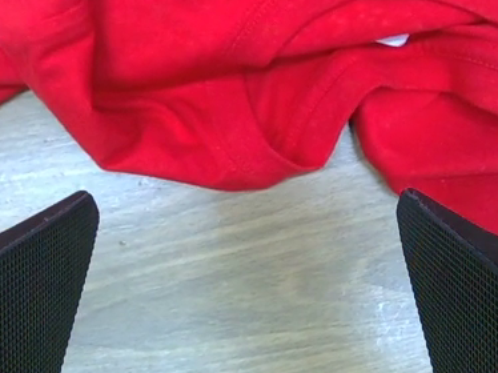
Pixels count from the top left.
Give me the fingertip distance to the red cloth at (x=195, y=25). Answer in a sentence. The Euclidean distance from the gripper fingertips to the red cloth is 101 mm.
